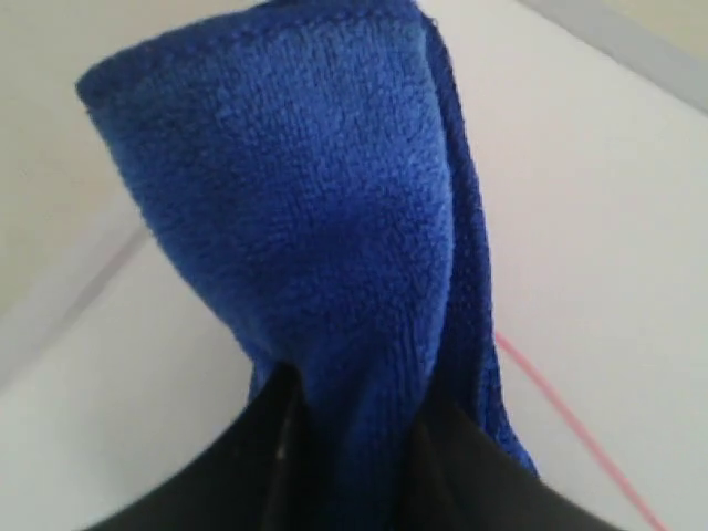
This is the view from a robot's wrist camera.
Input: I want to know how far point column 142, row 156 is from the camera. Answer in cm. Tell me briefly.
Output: 9.1 cm.
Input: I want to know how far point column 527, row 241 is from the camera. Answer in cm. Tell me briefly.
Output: 16.0 cm.
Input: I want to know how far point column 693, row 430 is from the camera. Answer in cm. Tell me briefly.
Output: 14.5 cm.
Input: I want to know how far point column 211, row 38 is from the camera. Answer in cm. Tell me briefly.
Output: 8.9 cm.
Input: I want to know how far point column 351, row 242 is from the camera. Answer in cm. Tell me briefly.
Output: 9.4 cm.
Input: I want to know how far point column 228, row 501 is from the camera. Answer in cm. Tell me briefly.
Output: 6.0 cm.
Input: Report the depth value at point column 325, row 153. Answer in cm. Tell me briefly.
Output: Somewhere near 9.2 cm.
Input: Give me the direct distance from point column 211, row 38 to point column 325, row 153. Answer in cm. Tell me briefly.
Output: The distance is about 2.6 cm.
